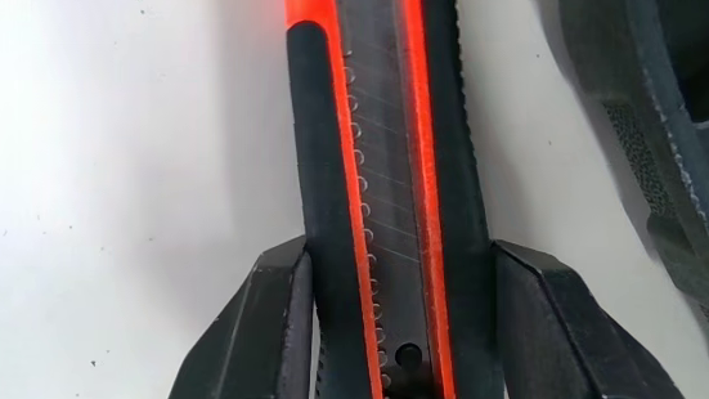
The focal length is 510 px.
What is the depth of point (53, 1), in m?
0.090
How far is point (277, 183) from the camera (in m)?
0.094
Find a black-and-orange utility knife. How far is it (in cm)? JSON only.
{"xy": [408, 384], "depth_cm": 9.7}
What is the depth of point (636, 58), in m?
0.070
